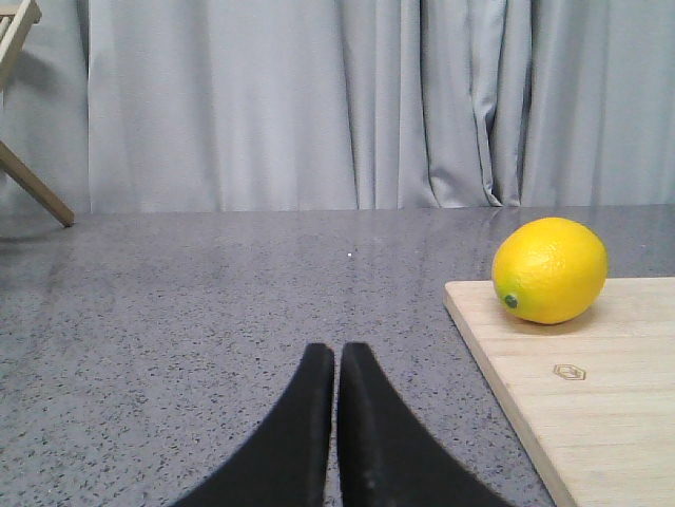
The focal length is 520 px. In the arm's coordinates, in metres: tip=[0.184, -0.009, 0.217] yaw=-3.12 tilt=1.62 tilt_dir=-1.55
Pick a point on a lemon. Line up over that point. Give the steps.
Lemon: at (548, 269)
Where the gripper would land: below the picture
Gap right in the picture ≈ 0.133 m
Gap up in the picture ≈ 0.200 m
Picture right, in the arm's axes = (cos(yaw), sin(yaw)) = (cos(-3.12), sin(-3.12)) = (-1.000, -0.022)
Picture up, in the arm's axes = (-sin(yaw), cos(yaw)) = (0.022, -1.000)
Move = gap right * picture right + gap up * picture up = 0.133 * (-1.000, -0.022) + 0.200 * (0.022, -1.000) = (-0.129, -0.203) m
New position = tip + move = (0.184, -0.009) + (-0.129, -0.203) = (0.055, -0.212) m
Length of the move = sqrt((-0.129)^2 + (-0.203)^2) = 0.241 m
Already lined up (within 0.02 m)? 0.241 >= 0.02, so no
